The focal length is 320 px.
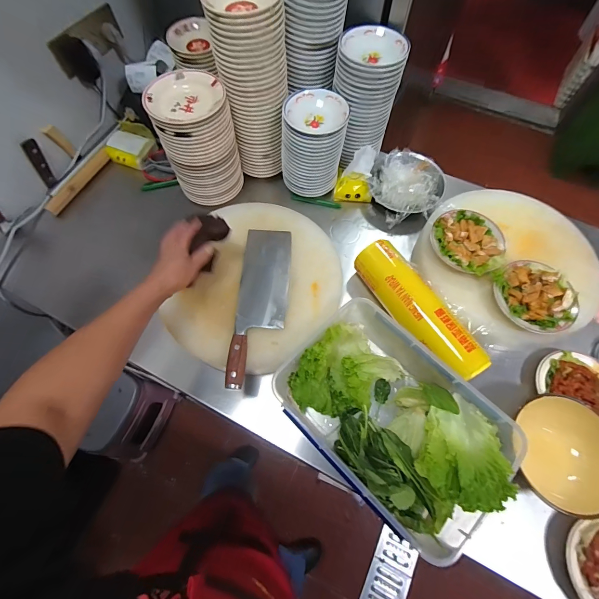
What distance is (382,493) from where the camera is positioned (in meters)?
0.47

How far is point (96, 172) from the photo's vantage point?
76.9 cm

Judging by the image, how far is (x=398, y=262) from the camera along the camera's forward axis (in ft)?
2.06

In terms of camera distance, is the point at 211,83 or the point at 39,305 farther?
the point at 39,305

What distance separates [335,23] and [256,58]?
0.16 m

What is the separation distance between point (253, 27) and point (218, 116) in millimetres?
150

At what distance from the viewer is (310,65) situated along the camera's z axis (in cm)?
63.2

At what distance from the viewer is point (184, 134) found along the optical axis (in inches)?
23.17

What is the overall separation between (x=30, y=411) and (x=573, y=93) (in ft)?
7.65

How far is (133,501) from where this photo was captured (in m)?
1.04

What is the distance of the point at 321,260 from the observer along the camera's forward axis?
651 millimetres

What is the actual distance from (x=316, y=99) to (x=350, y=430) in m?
0.63

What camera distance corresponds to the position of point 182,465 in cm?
113.5

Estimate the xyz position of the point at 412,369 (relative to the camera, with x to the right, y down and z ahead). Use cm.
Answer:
(21.8, 13.5, 62.0)

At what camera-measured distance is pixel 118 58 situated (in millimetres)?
747

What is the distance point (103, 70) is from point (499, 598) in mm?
1889

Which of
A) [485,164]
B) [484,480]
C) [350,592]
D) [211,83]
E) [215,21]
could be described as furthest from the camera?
[485,164]

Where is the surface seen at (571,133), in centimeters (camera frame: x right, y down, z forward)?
(129.5, -78.9, 152.5)

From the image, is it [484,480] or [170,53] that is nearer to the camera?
[484,480]

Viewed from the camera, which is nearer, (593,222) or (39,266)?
(39,266)

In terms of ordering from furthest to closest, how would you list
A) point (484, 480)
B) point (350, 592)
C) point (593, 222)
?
point (593, 222), point (350, 592), point (484, 480)

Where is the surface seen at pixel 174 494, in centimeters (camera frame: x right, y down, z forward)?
(-43.0, 66.8, 109.9)

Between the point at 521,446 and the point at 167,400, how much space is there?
103.7 cm
